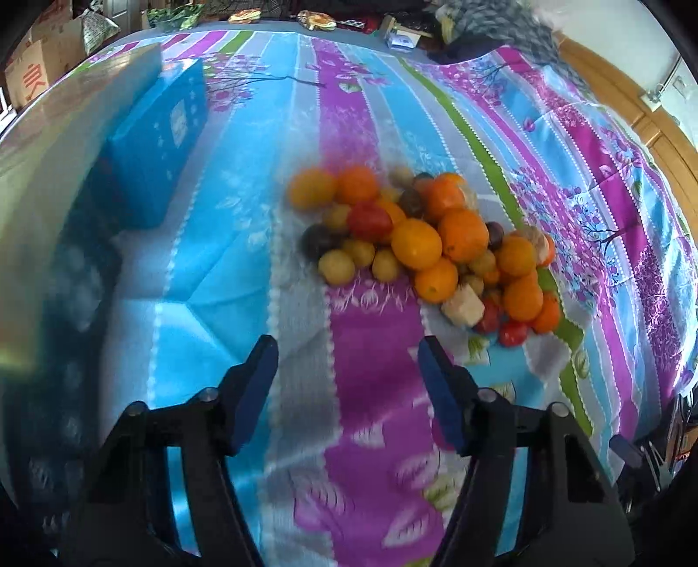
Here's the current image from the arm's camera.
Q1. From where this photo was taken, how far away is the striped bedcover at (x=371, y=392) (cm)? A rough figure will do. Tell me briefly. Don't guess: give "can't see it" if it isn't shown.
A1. From the viewpoint of this photo, the striped bedcover at (x=371, y=392) is 16 cm away.

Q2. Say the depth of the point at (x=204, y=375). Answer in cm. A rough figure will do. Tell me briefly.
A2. The distance between the lens and the point at (x=204, y=375) is 13 cm.

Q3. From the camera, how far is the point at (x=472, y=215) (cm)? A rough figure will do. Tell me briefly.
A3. The camera is separated from the point at (x=472, y=215) by 18 cm.

